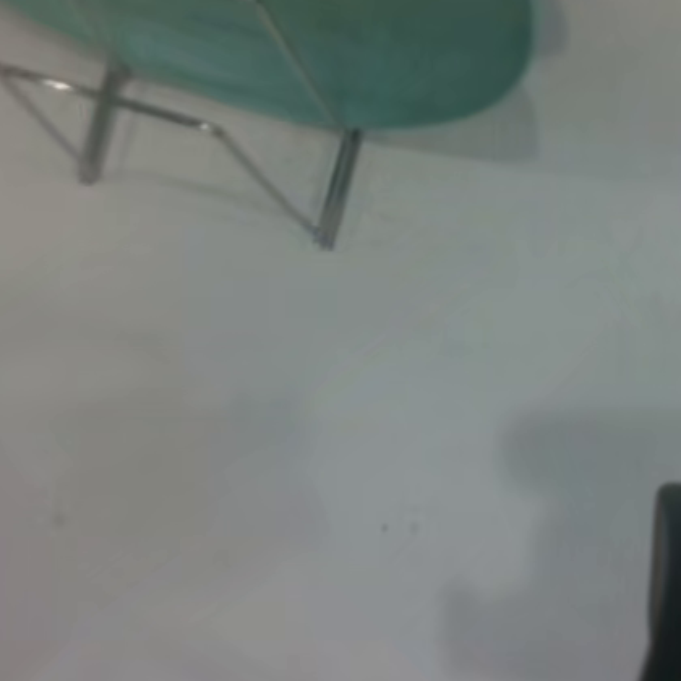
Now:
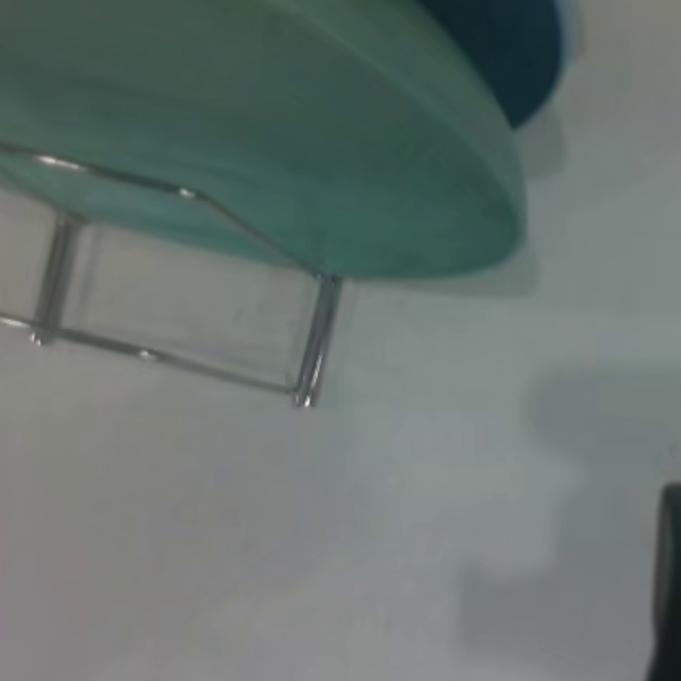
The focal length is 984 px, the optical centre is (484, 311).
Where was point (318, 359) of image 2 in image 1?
[337, 207]
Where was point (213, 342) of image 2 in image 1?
[242, 190]
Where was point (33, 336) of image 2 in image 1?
[77, 177]
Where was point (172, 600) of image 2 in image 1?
[200, 414]
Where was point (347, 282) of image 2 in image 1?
[366, 140]
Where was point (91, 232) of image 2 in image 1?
[135, 87]
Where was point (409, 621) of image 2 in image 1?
[412, 439]
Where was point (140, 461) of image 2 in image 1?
[174, 291]
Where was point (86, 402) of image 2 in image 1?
[127, 238]
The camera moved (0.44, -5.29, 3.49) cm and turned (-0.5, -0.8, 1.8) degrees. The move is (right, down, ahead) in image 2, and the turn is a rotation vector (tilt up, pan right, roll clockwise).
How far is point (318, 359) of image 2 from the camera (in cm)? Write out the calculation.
Same point in image 1: (337, 207)
Lens distortion: small
Without the rotation = (337, 207) rotated by (0.5, 0.8, -1.8) degrees = (348, 203)
Shift in y = 203 - 359 = -156 px
Pixels from centre = 203 - 311 = -108 px
Depth = (focal length × move down - pixels from centre × move ahead) / shift = (984 × (-5.29) - (-108) × 3.49) / (-156) = (-5205.36 - (-376.92)) / (-156) = -4828.44 / (-156) = 31.0 cm
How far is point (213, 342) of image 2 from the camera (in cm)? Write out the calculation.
Same point in image 1: (242, 190)
Lens distortion: small
Without the rotation = (242, 190) rotated by (0.5, 0.8, -1.8) degrees = (252, 189)
Shift in y = 189 - 342 = -153 px
Pixels from centre = 189 - 311 = -122 px
Depth = (focal length × move down - pixels from centre × move ahead) / shift = (984 × (-5.29) - (-122) × 3.49) / (-153) = (-5205.36 - (-425.78)) / (-153) = -4779.58 / (-153) = 31.2 cm
